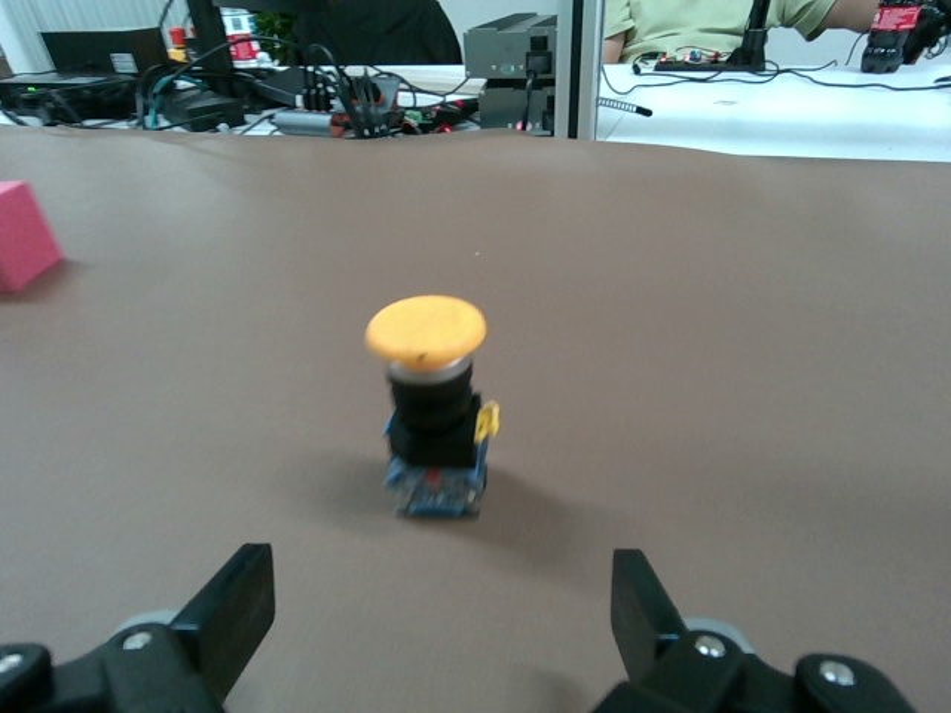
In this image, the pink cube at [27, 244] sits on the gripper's left.
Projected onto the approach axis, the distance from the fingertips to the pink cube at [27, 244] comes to 0.25 m.
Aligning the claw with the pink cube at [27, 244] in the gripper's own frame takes 0.31 m left and 0.12 m up.
